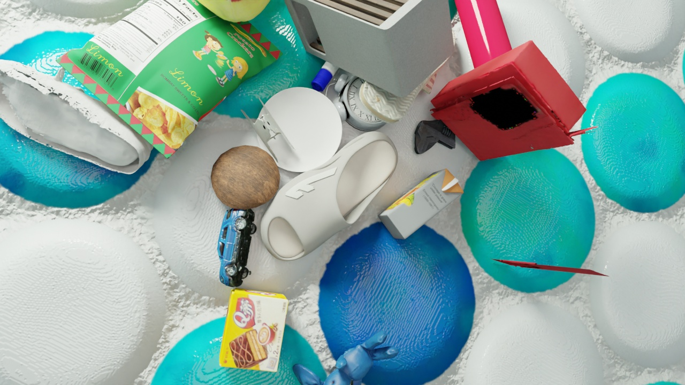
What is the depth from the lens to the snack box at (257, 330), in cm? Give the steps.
Edge pixels: (259, 291), (247, 369)
Physical size parallel to the image plane ≈ 11.6 cm
Size in pixels = √((259 − 247)² + (369 − 291)²) = 79 px
Focal length ≈ 490 px
Distance = focal length × physical size / size in pixels = 490 × 11.6 / 79 = 71.9 cm
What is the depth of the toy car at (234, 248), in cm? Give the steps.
Edge pixels: (240, 209), (230, 287)
Physical size parallel to the image plane ≈ 11.7 cm
Size in pixels = √((240 − 230)² + (287 − 209)²) = 79 px
Distance = focal length × physical size / size in pixels = 490 × 11.7 / 79 = 72.6 cm
